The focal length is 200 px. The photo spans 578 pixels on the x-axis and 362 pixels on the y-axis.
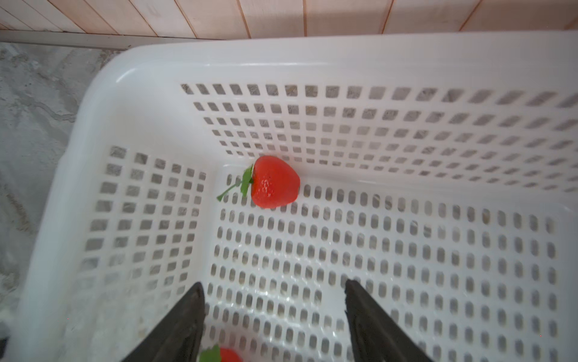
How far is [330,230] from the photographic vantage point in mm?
179

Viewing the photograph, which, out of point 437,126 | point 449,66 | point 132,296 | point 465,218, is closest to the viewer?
point 449,66

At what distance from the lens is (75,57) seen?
0.291m

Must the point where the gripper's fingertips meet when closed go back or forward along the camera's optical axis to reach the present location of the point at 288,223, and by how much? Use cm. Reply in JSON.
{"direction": "forward", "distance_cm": 9.2}

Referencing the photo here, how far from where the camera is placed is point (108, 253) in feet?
0.394

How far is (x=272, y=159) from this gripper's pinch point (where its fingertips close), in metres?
0.093

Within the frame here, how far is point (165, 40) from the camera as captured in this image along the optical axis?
265mm

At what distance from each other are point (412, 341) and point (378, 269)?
0.116 metres

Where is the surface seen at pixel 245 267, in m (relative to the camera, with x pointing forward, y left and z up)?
(0.190, 0.030, -0.078)

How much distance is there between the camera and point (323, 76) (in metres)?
0.092

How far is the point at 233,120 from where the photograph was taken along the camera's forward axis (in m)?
0.136

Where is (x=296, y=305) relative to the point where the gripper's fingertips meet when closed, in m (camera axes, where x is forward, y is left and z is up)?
(0.081, -0.016, -0.052)

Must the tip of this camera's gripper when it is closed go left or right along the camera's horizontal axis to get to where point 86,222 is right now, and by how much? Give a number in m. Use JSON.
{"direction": "left", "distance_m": 0.102}

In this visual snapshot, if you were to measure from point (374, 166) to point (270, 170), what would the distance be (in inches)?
3.17

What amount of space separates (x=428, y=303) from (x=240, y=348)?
0.530ft

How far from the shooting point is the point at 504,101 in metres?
0.092

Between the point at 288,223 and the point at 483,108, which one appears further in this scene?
the point at 288,223

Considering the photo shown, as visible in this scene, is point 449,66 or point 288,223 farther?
point 288,223

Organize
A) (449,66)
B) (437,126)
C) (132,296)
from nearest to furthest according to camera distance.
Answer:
(449,66) < (437,126) < (132,296)

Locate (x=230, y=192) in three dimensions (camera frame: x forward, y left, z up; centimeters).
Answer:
(20.4, 4.7, -1.3)

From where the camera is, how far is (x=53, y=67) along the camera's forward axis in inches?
11.68

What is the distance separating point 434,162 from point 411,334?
0.115 m

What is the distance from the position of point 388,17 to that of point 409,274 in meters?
0.212

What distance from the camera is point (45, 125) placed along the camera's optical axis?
0.916 feet

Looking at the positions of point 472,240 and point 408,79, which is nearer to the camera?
point 408,79

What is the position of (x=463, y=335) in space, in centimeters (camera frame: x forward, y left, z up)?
(15.0, -13.8, -10.8)

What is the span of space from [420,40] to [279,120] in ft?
0.255
